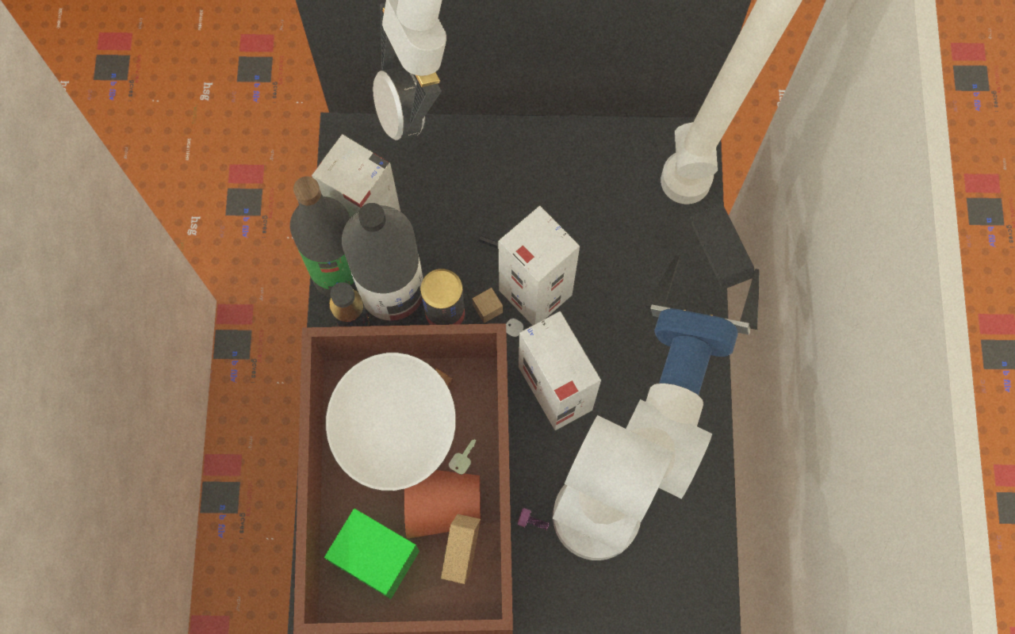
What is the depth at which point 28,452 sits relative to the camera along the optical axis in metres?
1.67

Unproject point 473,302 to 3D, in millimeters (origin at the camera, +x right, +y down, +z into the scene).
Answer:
(-46, -20, 1716)

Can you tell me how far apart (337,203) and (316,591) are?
1.619 ft

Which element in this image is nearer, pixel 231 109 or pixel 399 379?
pixel 399 379

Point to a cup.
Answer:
(440, 502)

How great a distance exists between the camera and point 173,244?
2375 millimetres

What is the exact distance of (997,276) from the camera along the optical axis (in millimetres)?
2746

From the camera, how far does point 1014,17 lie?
2.94m

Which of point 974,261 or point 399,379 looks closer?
point 399,379

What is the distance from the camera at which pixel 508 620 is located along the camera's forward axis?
1496 mm

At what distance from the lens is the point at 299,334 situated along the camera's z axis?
8.880 ft

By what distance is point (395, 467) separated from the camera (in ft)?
5.23

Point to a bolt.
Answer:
[531, 520]

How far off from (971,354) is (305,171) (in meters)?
1.51

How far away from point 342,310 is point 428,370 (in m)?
0.14

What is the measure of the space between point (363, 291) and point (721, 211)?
0.47 meters

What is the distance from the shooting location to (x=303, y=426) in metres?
1.56

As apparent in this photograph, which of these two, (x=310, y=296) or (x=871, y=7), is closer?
(x=871, y=7)

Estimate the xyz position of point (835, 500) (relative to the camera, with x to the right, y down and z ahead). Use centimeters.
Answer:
(38.2, 21.4, 146.5)
